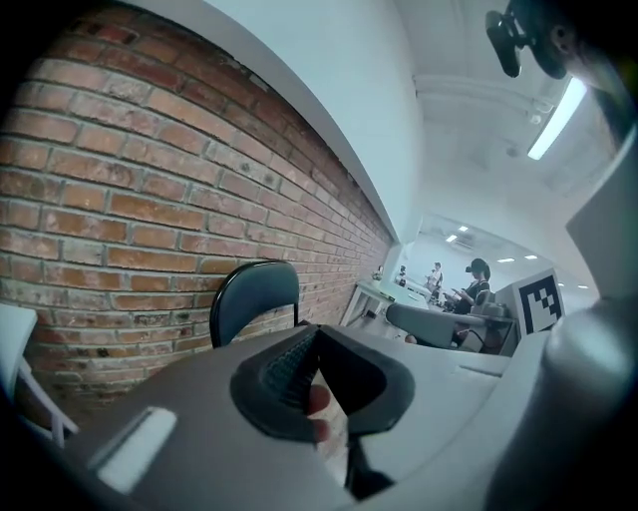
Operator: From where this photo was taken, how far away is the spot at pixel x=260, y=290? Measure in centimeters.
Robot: Estimated at 45cm.
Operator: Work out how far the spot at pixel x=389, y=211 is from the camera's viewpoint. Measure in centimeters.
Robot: The camera is 113cm from the spot at pixel x=389, y=211.
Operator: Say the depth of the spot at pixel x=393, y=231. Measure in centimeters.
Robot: That's 169cm.
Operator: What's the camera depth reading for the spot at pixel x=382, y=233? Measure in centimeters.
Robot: That's 173cm.
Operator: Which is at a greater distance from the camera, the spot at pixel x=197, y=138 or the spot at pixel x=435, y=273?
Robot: The spot at pixel x=435, y=273, by depth.
